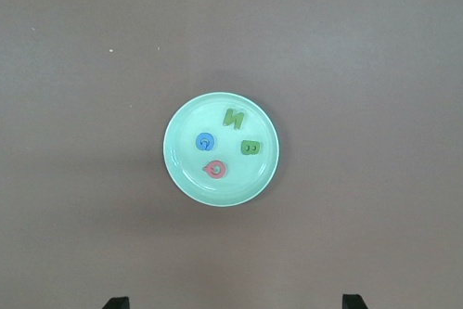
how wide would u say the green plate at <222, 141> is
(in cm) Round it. Something like 20cm.
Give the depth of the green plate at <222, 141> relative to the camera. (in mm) It's 635mm away.
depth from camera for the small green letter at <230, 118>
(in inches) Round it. Close to 25in.
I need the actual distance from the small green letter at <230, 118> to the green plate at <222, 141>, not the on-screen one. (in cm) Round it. About 4cm.
